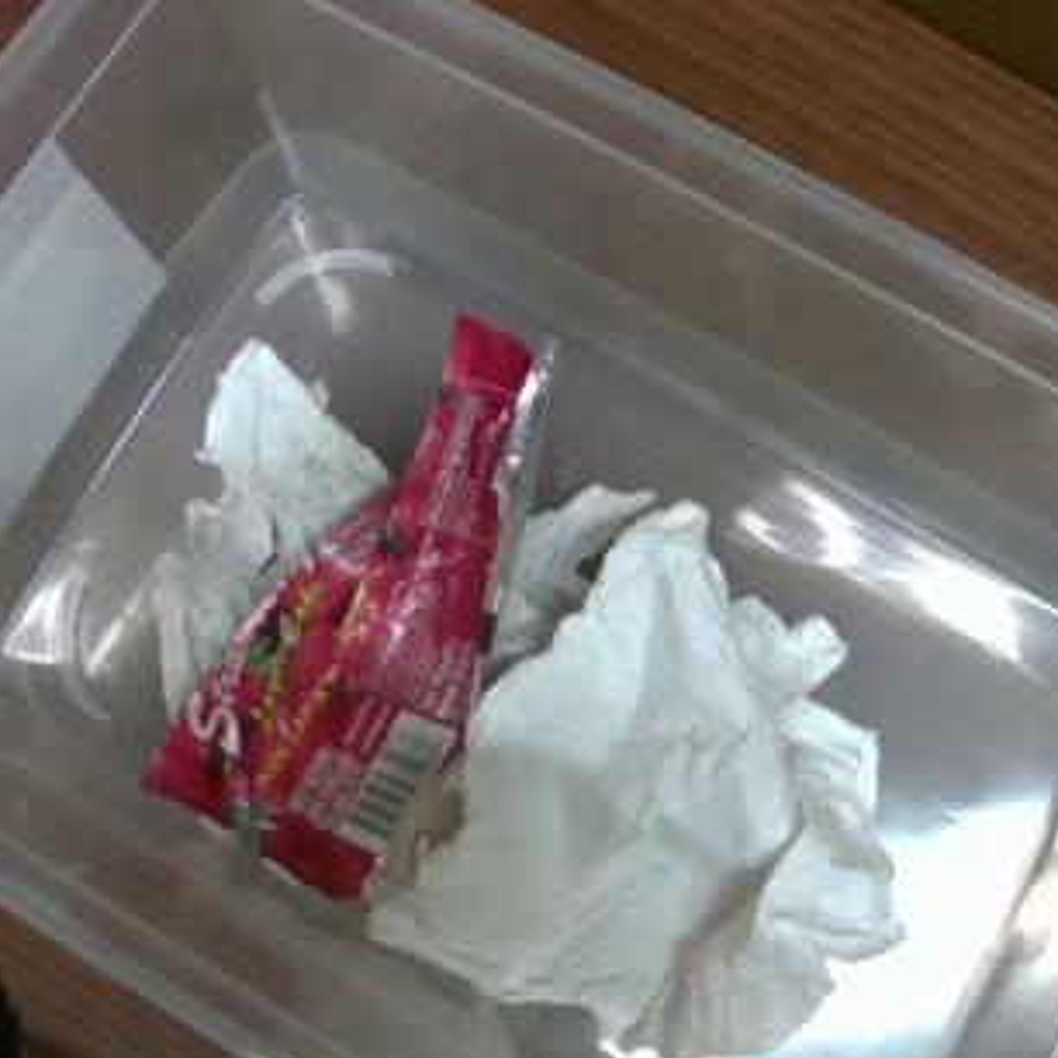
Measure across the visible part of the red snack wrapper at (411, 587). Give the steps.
Physical size ≈ 12.4 cm
Edges: (256, 845), (532, 386)
Size in pixels = √((532 - 256)² + (845 - 386)²) = 536 px
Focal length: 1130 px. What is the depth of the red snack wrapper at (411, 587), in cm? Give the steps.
Depth = focal length · physical size / size in pixels = 1130 · 12.4 / 536 = 26.1 cm
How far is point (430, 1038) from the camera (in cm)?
28.1
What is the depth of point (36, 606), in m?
0.294
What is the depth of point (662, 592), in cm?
25.7
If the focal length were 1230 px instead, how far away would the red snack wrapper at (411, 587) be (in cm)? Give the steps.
Depth = focal length · physical size / size in pixels = 1230 · 12.4 / 536 = 28.5 cm
